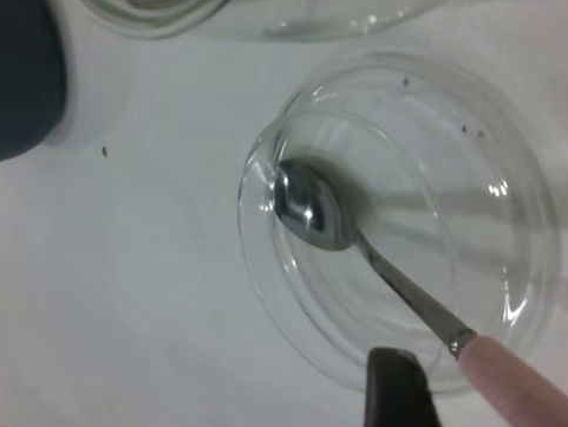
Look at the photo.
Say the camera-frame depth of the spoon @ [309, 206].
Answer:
Somewhere near 213 millimeters.
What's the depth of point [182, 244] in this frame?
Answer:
285 millimeters or so.
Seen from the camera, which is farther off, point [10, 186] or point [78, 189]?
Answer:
That would be point [10, 186].
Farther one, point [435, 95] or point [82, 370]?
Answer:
Looks like point [82, 370].
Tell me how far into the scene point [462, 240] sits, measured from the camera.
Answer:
I'd say 188 millimeters.
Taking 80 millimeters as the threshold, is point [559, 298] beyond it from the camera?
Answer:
yes
